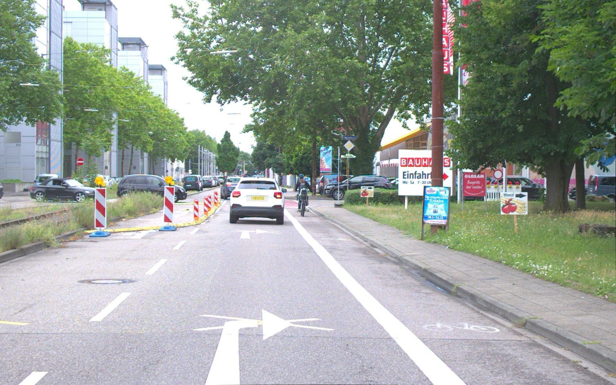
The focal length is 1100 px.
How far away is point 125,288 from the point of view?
51.3 feet

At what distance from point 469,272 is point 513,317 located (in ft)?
18.0

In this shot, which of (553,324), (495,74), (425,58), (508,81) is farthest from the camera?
(425,58)

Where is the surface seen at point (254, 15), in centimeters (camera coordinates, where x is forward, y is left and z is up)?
(7264, 337, 1136)

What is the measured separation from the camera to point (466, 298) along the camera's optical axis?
15.7 metres

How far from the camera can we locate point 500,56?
1577 inches

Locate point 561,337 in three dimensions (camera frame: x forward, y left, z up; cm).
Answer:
(1082, -252, -145)

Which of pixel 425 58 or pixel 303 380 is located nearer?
pixel 303 380

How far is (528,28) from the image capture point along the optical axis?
43278mm

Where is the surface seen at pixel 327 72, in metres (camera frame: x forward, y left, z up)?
(68.94, -1.37, 7.23)

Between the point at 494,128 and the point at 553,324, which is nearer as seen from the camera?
the point at 553,324

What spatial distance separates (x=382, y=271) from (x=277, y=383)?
37.2 feet

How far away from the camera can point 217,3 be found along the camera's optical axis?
7531 centimetres

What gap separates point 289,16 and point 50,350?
215 ft

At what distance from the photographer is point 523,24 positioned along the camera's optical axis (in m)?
39.0

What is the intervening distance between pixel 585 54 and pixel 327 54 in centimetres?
4607

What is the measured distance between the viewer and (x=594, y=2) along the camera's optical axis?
21.3 metres

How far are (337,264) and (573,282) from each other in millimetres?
6338

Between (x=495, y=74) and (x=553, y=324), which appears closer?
(x=553, y=324)

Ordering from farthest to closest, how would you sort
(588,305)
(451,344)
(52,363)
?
(588,305) > (451,344) > (52,363)

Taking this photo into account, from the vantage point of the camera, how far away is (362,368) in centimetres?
930

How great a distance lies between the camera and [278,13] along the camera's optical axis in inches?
2921

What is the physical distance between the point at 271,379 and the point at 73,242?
18.6 metres
